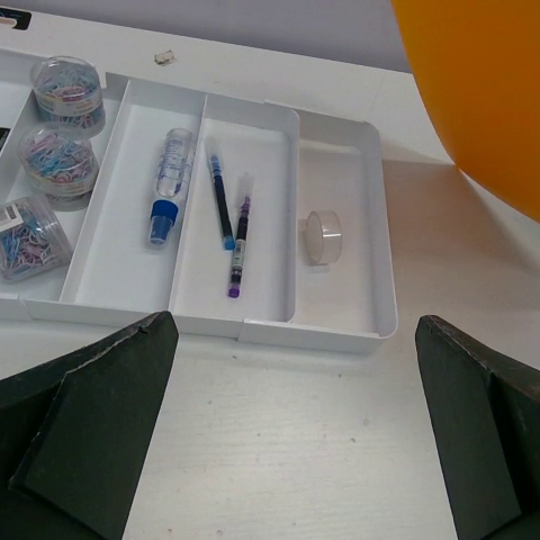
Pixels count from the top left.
Robot self-check: advance 10 centimetres in gripper direction; still short of the tape roll at (321, 236)? yes
Compute the distance along the gripper's forward axis from the finger tips to the glue bottle at (170, 186). Give it in centimeters. 24.1 centimetres
Before grasping the glue bottle at (170, 186), does the gripper need to go left? yes
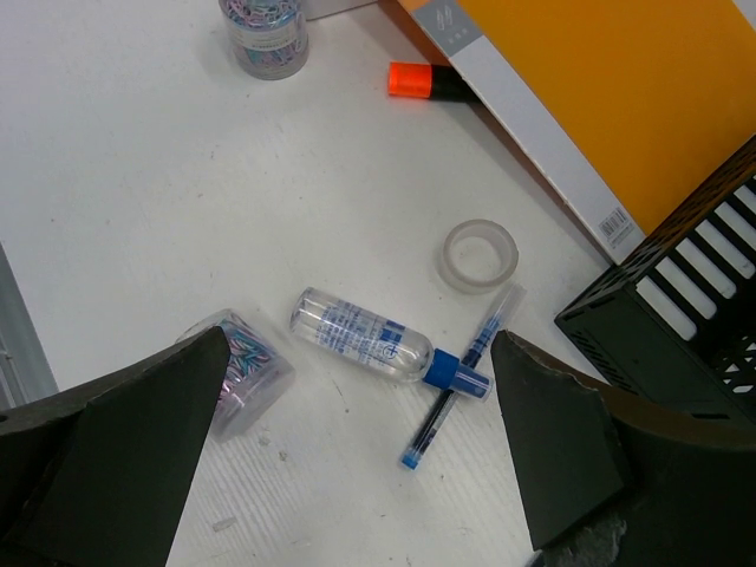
Robot self-check: advance 4.3 centimetres in gripper direction; still short of the blue cap at (457, 375)? yes
Compute the distance along the gripper's forward axis from the finger tips to the tape roll at (477, 253). Give it in centimeters. 14.8 centimetres
Before grasping the orange highlighter at (423, 80), does the gripper need to go left? no
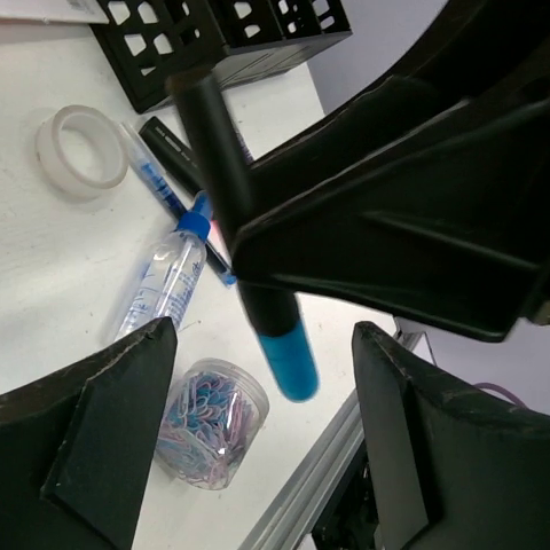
Robot self-check: advance 30 centimetres in gripper direction; still short of the blue cap at (194, 224)? no
Before grasping the blue cap at (194, 224), does the gripper need to go left? yes
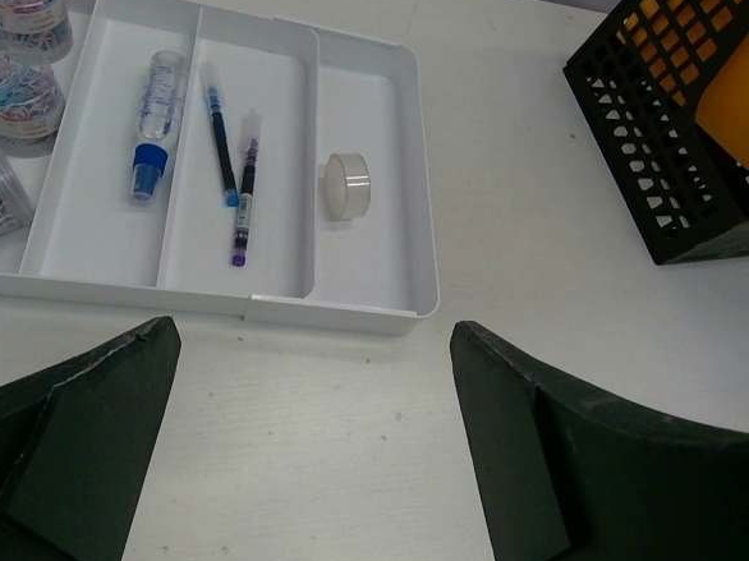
Robot self-check: advance 7 centimetres in gripper direction; still short of the tray at (372, 309)? yes
Before grasping the tray at (372, 309), does the gripper need to go left? no
